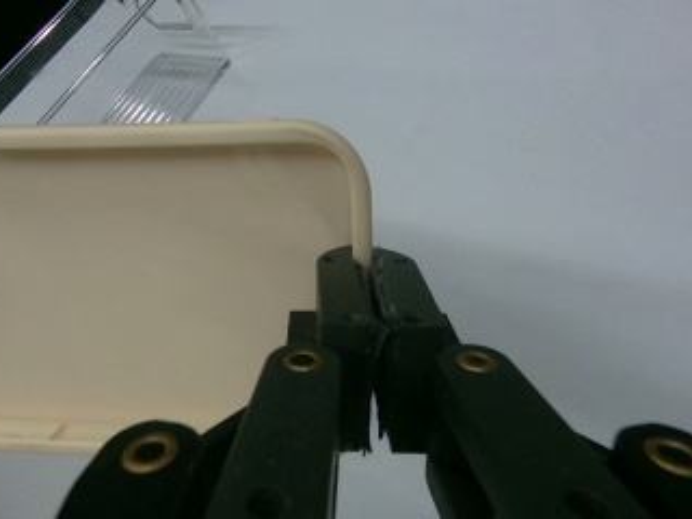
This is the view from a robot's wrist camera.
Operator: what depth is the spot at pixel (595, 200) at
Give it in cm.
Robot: Estimated at 20 cm.
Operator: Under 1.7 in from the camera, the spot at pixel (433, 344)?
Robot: No.
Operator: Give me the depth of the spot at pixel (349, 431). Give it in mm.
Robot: It's roughly 82 mm from the lens.
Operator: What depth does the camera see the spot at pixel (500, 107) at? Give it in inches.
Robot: 10 in or so.
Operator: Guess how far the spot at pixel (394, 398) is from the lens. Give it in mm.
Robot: Roughly 81 mm from the viewpoint.
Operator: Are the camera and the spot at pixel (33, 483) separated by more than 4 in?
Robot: Yes.
